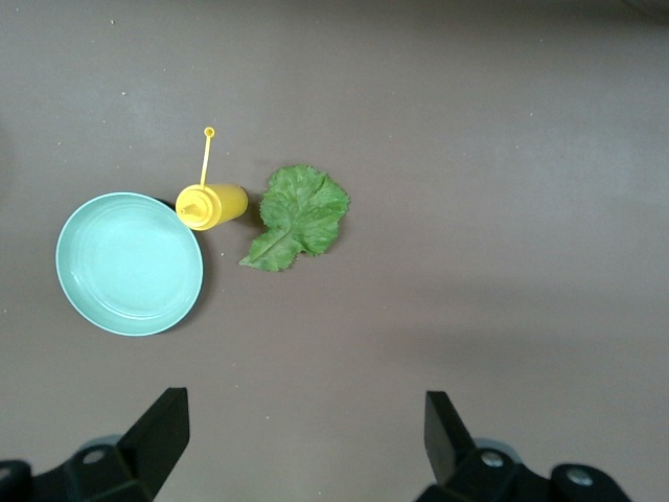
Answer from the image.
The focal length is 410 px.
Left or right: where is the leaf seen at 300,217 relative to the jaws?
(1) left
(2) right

(1)

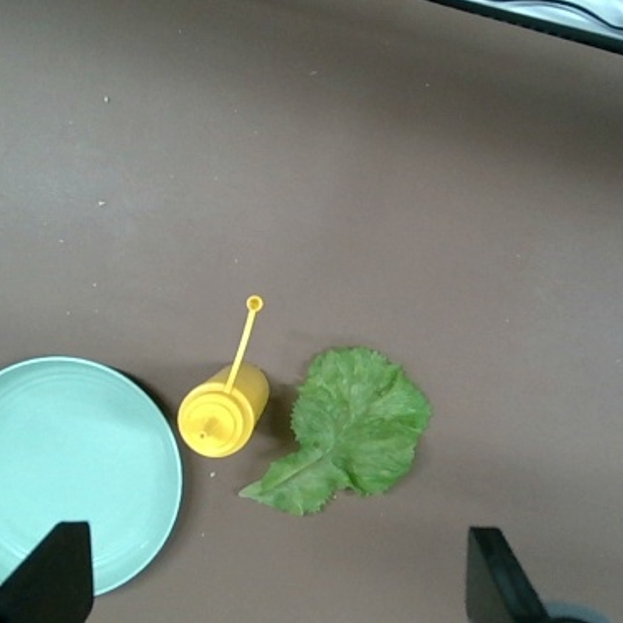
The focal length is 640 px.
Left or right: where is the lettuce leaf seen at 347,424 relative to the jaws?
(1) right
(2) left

(1)

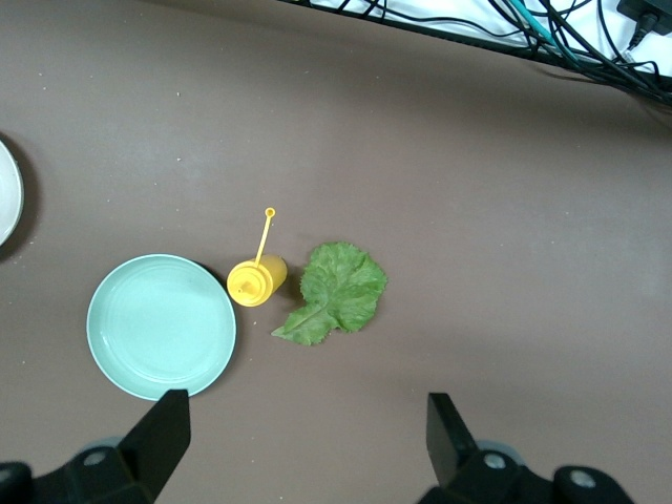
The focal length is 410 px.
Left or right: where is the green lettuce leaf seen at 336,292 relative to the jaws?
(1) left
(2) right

(2)

